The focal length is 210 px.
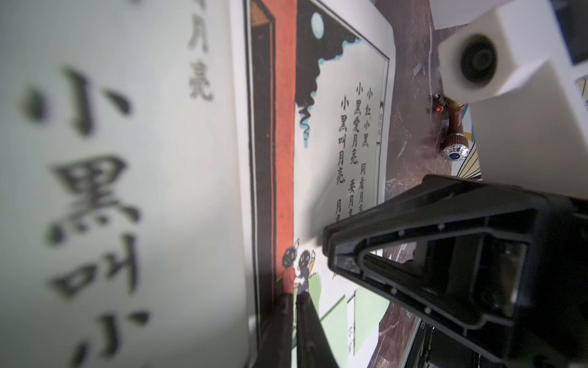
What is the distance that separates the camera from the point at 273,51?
75 millimetres

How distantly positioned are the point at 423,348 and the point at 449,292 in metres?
0.366

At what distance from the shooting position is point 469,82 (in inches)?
3.85

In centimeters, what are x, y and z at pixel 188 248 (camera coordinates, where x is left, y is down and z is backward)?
(3.2, 1.9, -6.2)

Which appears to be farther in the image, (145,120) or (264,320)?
(264,320)

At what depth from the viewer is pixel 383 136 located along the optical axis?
6.58 inches

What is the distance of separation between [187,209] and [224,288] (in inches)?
1.22

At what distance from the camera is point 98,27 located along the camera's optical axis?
43mm

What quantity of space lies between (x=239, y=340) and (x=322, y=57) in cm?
11.8

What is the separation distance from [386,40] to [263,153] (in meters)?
0.140

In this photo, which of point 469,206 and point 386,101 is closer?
point 469,206

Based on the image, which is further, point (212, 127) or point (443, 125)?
point (443, 125)

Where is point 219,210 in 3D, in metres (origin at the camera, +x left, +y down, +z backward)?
(0.024, 0.008, -0.067)

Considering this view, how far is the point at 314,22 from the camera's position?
8.9cm

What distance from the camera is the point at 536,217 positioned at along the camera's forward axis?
0.241 ft

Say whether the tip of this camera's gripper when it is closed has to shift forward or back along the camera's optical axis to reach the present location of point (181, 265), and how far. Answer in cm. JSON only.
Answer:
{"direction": "back", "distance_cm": 3.4}

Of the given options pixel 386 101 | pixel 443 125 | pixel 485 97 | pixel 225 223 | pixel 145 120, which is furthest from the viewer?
pixel 443 125

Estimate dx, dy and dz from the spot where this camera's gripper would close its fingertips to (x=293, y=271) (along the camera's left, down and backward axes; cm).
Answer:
(0.0, -1.0, -0.5)

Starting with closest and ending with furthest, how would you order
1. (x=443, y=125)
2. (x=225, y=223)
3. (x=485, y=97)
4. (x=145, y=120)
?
(x=145, y=120)
(x=225, y=223)
(x=485, y=97)
(x=443, y=125)

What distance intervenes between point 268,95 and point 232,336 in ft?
0.280

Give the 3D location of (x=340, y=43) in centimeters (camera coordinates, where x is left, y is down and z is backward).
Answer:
(-2.4, -6.6, -10.5)

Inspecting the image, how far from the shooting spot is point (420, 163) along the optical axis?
26.6 cm

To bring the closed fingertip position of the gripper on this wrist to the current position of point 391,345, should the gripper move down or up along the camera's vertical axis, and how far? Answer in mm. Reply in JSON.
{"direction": "down", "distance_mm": 135}

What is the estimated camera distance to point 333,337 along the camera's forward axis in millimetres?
137

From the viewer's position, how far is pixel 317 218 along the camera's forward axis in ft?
0.360

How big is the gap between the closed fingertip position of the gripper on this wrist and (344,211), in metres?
0.058
